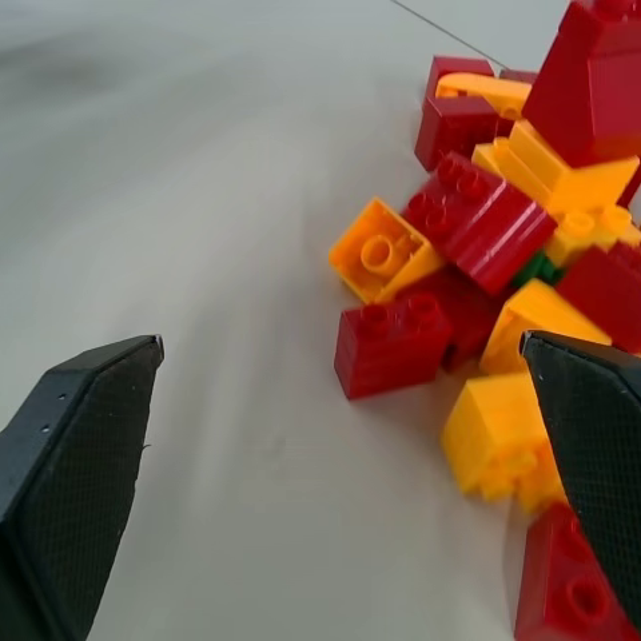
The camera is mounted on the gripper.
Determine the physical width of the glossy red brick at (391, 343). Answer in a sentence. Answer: For the glossy red brick at (391, 343), the width is 0.036 m.
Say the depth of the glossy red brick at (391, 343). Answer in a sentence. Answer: The depth of the glossy red brick at (391, 343) is 0.151 m.
